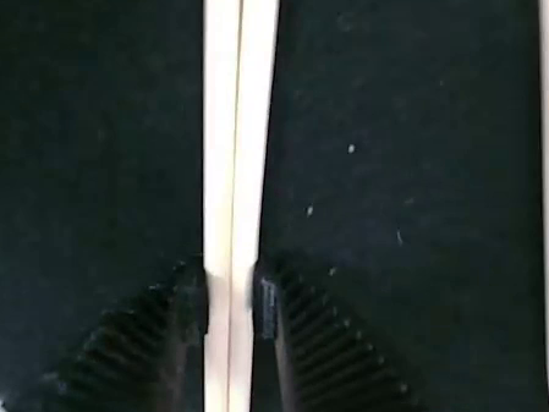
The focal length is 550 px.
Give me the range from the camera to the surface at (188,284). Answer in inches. around 4.5 in
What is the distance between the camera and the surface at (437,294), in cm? around 12.6 cm
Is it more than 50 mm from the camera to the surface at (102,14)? yep
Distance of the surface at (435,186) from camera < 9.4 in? yep
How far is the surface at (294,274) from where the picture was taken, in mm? around 118 mm
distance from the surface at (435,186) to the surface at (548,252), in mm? around 28 mm
